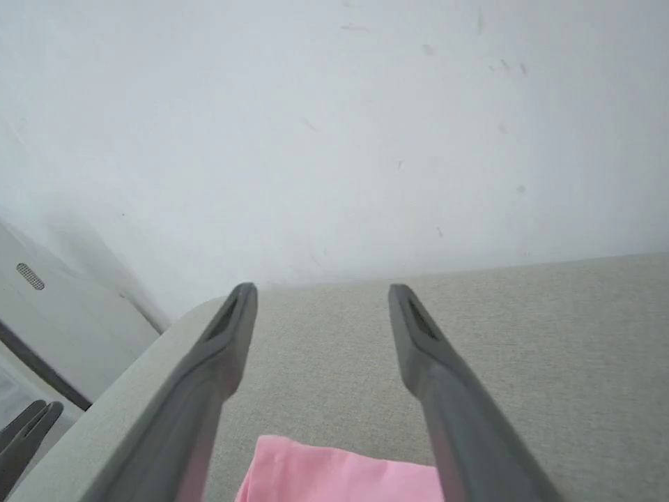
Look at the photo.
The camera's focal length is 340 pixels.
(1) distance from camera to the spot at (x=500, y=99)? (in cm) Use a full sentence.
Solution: Seen from the camera, the spot at (x=500, y=99) lies at a depth of 42 centimetres.
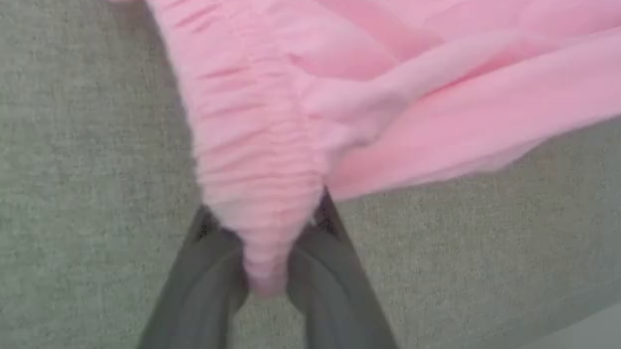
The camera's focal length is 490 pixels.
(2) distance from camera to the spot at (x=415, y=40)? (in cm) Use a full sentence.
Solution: Seen from the camera, the spot at (x=415, y=40) lies at a depth of 18 centimetres.
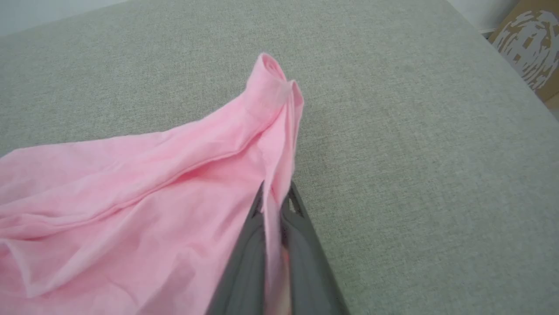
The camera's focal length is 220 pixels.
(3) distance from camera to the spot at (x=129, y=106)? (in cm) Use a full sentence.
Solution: Seen from the camera, the spot at (x=129, y=106) lies at a depth of 18 centimetres.
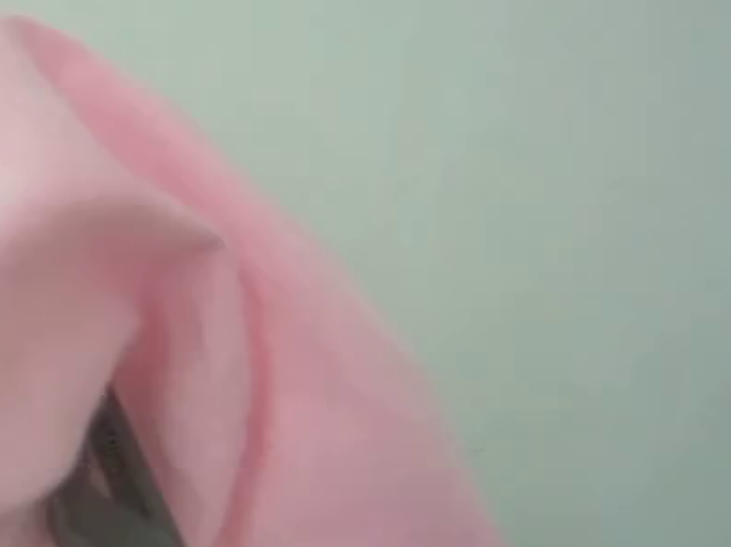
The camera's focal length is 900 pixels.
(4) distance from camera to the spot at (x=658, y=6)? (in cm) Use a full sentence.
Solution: Seen from the camera, the spot at (x=658, y=6) lies at a depth of 39 centimetres.
